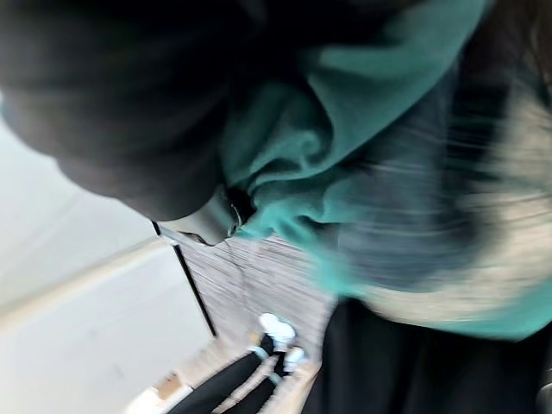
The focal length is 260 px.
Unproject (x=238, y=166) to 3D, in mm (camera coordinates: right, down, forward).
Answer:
(-11, -18, 92)

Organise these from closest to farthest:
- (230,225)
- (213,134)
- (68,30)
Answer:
(68,30), (213,134), (230,225)

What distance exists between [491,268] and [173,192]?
0.16 metres

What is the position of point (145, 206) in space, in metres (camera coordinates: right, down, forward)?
(-0.042, -0.004, 0.089)

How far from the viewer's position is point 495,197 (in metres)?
0.12

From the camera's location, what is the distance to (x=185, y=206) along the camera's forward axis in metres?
0.09

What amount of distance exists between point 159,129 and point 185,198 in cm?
2.8

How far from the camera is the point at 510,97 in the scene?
9.9 centimetres

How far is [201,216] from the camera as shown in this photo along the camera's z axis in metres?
0.10

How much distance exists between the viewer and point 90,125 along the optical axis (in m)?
0.06

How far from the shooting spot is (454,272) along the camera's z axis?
14.6 centimetres

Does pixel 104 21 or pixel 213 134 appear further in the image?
pixel 213 134

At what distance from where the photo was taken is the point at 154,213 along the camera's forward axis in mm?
93

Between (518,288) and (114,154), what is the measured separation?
0.16 meters

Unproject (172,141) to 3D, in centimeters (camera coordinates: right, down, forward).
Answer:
(-2.6, -2.1, 7.1)

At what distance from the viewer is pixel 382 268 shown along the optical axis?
0.420 ft

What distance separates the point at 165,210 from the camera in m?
0.09

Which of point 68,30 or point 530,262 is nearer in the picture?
point 68,30

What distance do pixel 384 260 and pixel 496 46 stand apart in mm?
93

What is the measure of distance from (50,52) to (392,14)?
8.1 cm

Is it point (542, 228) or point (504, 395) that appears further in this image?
point (504, 395)

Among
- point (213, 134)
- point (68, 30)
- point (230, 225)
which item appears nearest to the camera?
point (68, 30)
